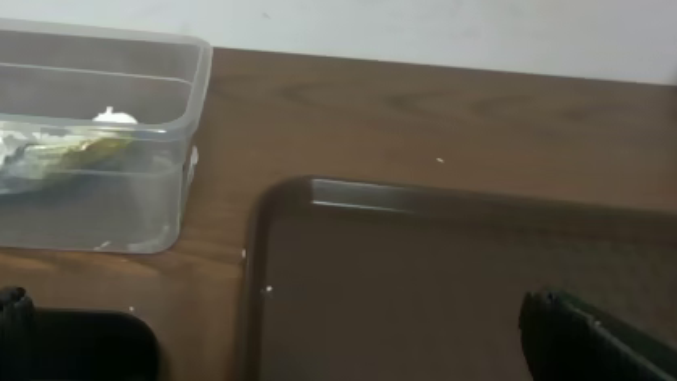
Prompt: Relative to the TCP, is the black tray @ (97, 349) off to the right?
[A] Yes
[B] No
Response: B

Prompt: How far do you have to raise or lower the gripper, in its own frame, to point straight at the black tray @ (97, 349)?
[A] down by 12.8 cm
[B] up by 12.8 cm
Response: A

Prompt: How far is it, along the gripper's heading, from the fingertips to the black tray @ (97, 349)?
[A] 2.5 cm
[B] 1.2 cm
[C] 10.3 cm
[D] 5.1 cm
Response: C

